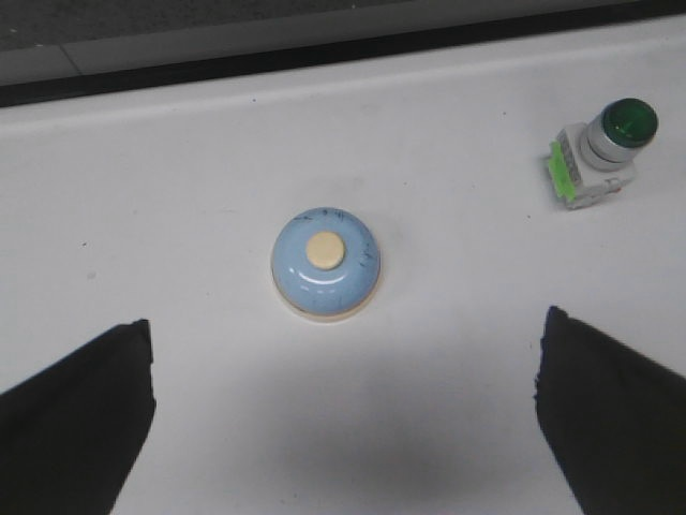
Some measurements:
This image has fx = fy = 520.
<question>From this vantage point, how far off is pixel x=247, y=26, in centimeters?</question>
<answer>Around 30.9 cm.</answer>
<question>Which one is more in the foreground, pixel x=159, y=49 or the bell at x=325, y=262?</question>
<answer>Should be the bell at x=325, y=262.</answer>
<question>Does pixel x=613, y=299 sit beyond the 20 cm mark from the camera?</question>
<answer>yes</answer>
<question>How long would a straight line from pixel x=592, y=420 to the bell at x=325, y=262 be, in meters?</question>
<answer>Roughly 0.193 m.</answer>
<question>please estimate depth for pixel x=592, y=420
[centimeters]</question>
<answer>Around 8.2 cm.</answer>
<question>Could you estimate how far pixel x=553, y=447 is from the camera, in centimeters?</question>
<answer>About 9.2 cm.</answer>
